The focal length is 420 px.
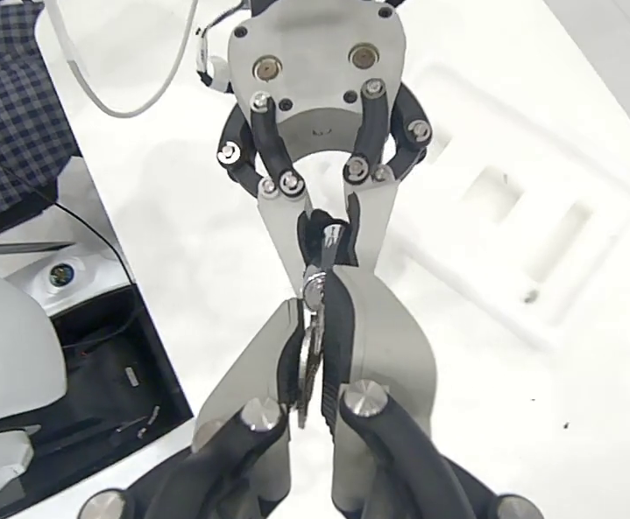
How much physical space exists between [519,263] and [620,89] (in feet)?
3.421

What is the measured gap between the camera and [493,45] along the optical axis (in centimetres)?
51.0

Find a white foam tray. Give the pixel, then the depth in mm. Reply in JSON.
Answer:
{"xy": [533, 220], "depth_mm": 437}

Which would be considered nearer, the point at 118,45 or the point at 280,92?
the point at 280,92

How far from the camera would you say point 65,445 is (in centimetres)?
75.1

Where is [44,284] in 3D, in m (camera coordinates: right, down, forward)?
(-0.528, 0.050, 0.800)

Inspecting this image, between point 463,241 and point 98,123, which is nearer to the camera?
point 463,241

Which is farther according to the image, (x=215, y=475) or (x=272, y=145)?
(x=272, y=145)

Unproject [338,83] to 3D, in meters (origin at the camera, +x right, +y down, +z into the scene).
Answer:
(0.008, -0.069, 0.171)

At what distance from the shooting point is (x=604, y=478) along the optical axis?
1.294 feet

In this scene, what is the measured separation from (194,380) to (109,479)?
16.10 inches

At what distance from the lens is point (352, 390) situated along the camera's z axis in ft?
0.279

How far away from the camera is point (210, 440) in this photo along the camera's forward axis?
3.05 inches

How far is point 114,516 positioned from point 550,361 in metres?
0.464

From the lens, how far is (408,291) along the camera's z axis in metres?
0.466

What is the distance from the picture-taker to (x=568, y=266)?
0.420m

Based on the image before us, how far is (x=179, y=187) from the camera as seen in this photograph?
0.525m

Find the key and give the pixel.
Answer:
(305, 362)

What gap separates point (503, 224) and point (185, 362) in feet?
1.265
